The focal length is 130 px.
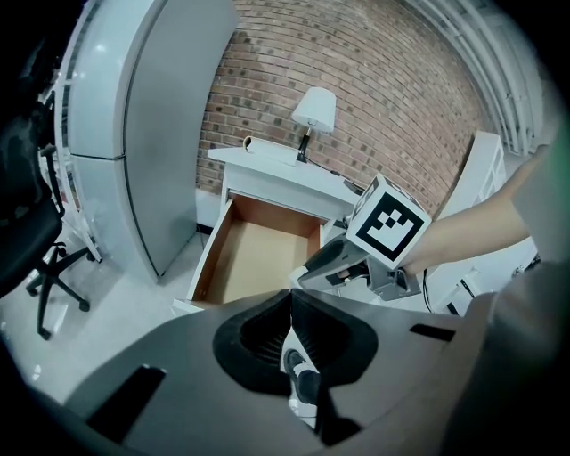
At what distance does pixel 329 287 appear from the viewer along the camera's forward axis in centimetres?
17.5

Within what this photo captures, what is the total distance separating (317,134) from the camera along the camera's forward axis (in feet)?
2.309

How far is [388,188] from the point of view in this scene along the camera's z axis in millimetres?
102

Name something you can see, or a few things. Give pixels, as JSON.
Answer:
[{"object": "shoe", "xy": [301, 383]}]

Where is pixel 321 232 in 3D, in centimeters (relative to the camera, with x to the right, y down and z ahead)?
(10.5, 1.7, 40.4)

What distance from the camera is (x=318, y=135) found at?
0.709 metres

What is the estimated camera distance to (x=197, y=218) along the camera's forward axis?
955mm

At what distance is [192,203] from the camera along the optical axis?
32.87 inches

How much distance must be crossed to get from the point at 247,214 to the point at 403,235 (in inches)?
15.99

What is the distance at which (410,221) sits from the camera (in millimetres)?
98

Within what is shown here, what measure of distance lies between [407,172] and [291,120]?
94.9 centimetres

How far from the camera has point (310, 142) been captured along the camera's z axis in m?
0.731

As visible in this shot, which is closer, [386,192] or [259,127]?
[386,192]

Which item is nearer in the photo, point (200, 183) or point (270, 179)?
point (270, 179)

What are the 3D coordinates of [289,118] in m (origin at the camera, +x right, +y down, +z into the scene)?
(0.013, -0.624, 0.656)

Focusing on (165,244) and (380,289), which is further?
(165,244)

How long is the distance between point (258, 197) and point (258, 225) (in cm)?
13.8

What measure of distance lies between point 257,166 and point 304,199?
146mm
